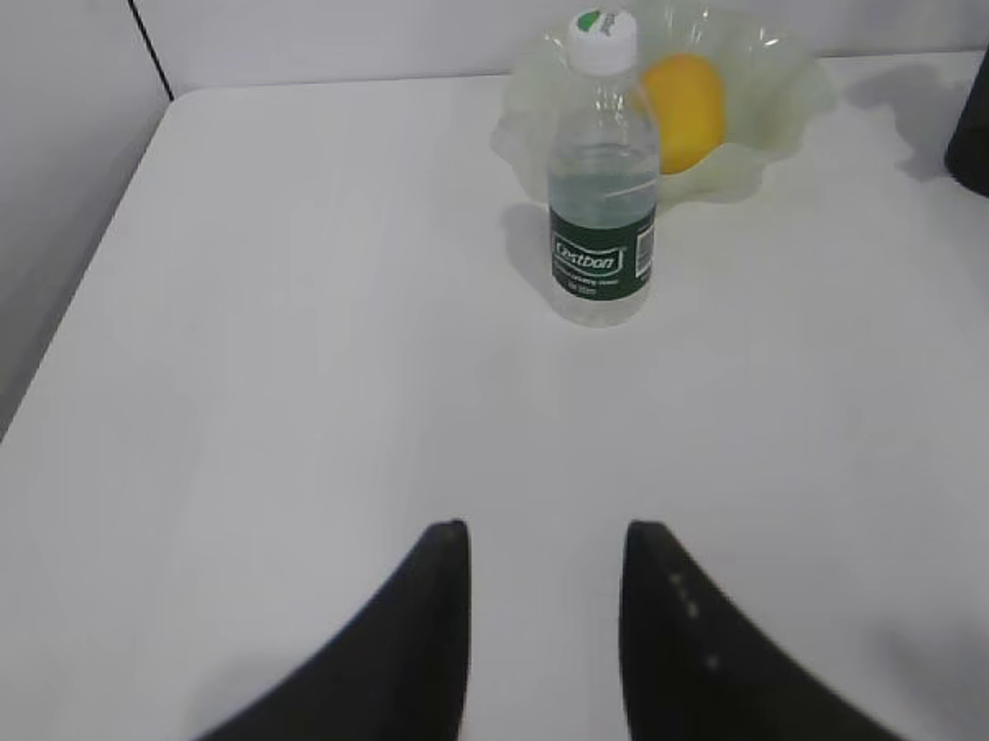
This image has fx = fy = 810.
Determine the lateral and vertical displacement of the end effector required to align it with the bottle @ (603, 163) in the gripper's own frame. Roughly is fine. Answer in a sentence.
Shift 3 centimeters to the right and 2 centimeters up.

